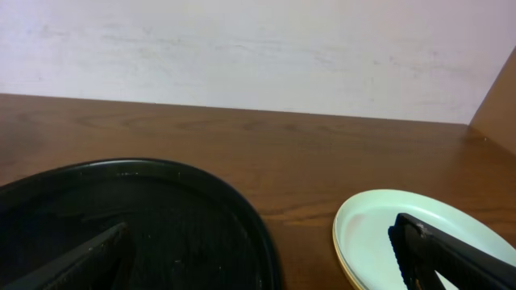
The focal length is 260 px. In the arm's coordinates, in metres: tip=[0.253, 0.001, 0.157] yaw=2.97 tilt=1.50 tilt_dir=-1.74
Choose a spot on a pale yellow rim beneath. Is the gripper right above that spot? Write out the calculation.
Pale yellow rim beneath: at (343, 265)
Where the gripper would land: below the image
Offset right in the image ≈ 0.099 m
Offset up in the image ≈ 0.107 m
Image right, in the arm's axes = (cos(yaw), sin(yaw)) = (cos(2.97), sin(2.97)) = (-0.985, 0.171)
Image up, in the arm's axes = (-sin(yaw), cos(yaw)) = (-0.171, -0.985)
Move = offset right × image right + offset up × image up = 0.099 × (-0.985, 0.171) + 0.107 × (-0.171, -0.985) = (-0.116, -0.088) m
Target = tip + move = (0.253, 0.001) + (-0.116, -0.088) = (0.137, -0.087) m
Length of the move = √((-0.116)² + (-0.088)²) = 0.146 m
Lined up (within 0.02 m)? 0.146 ≥ 0.02, so no
